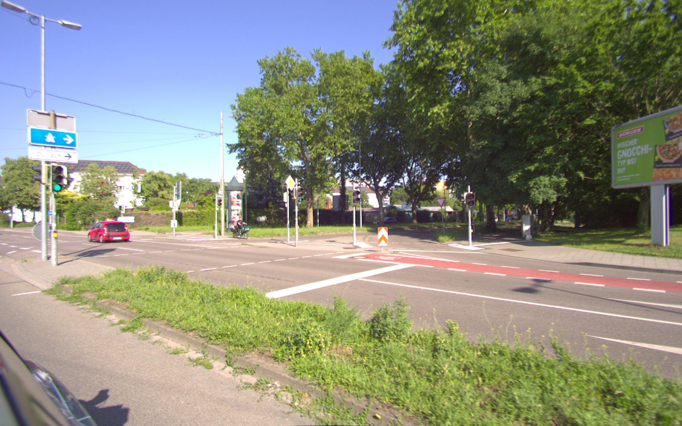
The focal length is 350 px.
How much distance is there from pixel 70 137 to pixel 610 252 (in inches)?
801

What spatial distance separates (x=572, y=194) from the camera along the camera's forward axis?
24.5m

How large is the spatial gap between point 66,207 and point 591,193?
66.5m

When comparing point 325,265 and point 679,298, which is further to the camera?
point 325,265

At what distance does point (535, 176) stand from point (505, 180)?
2817mm

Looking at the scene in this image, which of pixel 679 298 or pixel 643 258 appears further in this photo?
pixel 643 258

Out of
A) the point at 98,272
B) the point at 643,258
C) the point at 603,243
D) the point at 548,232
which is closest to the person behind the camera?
the point at 98,272

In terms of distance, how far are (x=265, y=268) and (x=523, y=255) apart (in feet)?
37.1

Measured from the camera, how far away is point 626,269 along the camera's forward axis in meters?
11.2

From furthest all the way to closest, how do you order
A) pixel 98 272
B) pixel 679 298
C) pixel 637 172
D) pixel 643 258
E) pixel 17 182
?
pixel 17 182, pixel 637 172, pixel 643 258, pixel 98 272, pixel 679 298

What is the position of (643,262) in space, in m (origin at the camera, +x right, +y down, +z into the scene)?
(10.16, 1.64, 11.71)

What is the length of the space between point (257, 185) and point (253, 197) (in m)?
9.84

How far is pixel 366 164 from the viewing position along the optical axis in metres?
41.1

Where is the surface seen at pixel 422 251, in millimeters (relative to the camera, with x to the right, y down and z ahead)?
(4370, 1925, 17745)

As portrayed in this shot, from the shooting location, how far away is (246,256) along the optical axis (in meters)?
14.5

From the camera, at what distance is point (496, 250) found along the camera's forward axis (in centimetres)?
1814

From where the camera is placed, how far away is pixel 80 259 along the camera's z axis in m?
13.6

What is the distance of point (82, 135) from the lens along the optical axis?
11.5 metres

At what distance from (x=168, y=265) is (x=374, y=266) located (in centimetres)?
680

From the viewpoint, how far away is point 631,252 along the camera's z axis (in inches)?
541

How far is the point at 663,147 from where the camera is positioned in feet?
46.4

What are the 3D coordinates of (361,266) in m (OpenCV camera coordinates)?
(0.79, 1.65, 10.99)
